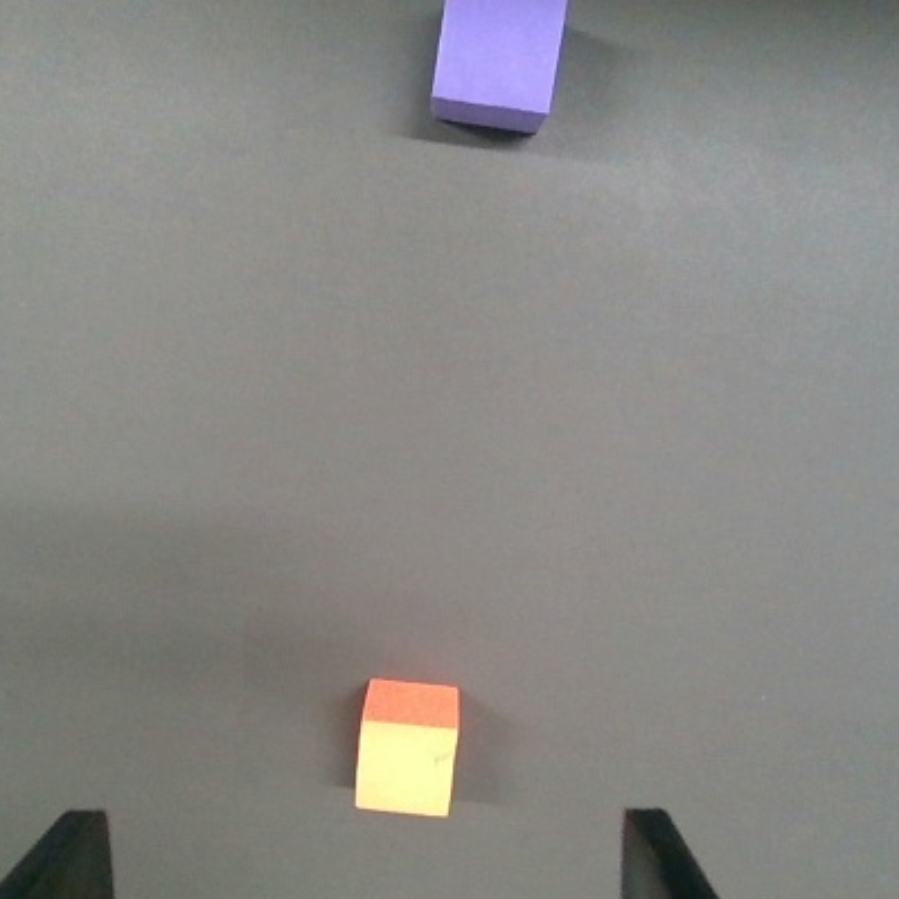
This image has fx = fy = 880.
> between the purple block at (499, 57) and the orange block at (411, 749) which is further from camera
orange block
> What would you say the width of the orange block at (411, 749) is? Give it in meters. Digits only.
0.061
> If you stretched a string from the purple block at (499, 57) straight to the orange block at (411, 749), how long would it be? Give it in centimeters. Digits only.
39.2
